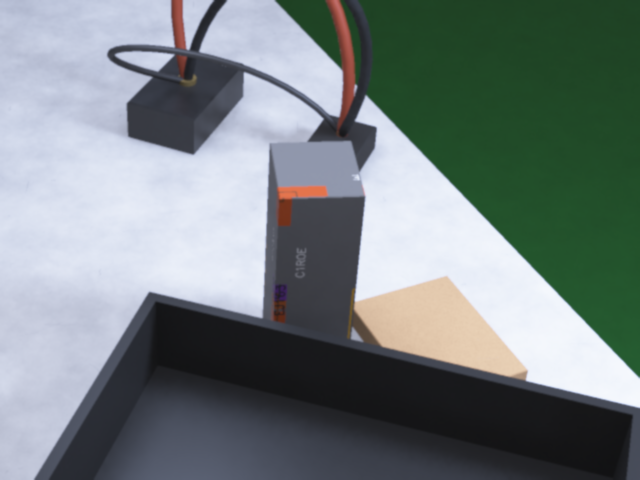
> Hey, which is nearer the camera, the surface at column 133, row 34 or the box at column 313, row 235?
box at column 313, row 235
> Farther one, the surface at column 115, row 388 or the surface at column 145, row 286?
surface at column 145, row 286
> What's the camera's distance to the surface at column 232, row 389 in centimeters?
99.7
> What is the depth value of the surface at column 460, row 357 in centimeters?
101.7
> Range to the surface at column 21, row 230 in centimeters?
114.9
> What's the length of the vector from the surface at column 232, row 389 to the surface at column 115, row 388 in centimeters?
11.5
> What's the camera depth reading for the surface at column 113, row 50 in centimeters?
120.1
